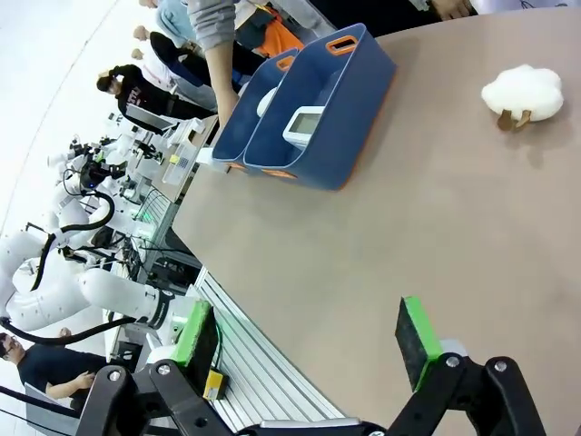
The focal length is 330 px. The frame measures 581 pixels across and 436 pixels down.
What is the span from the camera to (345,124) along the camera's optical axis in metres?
0.45

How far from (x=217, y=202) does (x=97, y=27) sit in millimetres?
4792

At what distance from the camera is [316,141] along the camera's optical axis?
0.43 metres

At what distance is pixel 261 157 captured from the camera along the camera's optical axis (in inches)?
23.23

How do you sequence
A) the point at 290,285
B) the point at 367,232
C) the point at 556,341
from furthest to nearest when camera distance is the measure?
the point at 290,285 → the point at 367,232 → the point at 556,341

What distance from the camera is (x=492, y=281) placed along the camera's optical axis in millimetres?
261

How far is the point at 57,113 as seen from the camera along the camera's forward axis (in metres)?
3.75

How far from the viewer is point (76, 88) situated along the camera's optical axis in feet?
12.41

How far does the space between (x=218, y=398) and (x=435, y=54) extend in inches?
33.63

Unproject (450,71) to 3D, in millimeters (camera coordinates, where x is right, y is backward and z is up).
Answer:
(232, -400, 222)

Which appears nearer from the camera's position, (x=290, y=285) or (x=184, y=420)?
(x=184, y=420)

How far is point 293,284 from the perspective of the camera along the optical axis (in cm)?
47.6

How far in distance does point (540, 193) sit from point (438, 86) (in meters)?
0.23

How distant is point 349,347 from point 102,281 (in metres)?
0.69

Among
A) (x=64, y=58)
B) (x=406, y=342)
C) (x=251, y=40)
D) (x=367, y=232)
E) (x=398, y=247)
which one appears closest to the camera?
(x=406, y=342)

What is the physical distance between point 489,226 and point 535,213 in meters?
0.05

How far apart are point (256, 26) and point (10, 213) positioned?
4865 mm

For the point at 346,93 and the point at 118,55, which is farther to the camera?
the point at 118,55

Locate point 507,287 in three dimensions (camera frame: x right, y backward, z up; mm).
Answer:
(195, -247, -57)

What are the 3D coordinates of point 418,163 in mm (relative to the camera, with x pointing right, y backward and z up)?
(162, -388, 77)

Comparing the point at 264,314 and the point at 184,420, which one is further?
the point at 264,314

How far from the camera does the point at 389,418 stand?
0.904 ft

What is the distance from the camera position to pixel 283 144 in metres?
0.61
